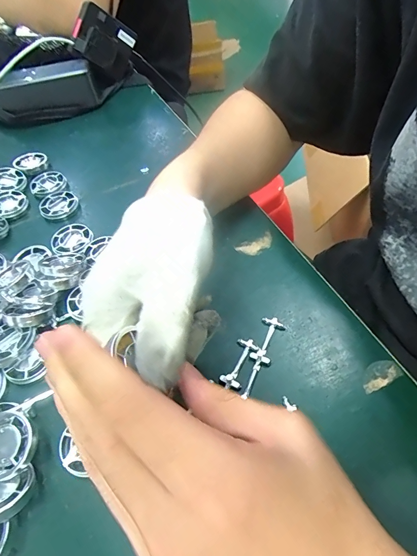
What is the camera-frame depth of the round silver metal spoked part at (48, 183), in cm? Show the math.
Edges: (30, 190), (65, 177)
Actual size across the view ≈ 4.3 cm
Size in pixels = √((65 - 30)² + (190 - 177)²) = 37 px
Focal length ≈ 350 px
Depth = focal length × actual size / size in pixels = 350 × 4.3 / 37 = 40.7 cm
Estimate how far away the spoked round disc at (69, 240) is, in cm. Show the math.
Edges: (51, 238), (93, 238)
Actual size across the view ≈ 4.0 cm
Size in pixels = 93 - 51 = 42 px
Depth = focal length × actual size / size in pixels = 350 × 4.0 / 42 = 33.3 cm
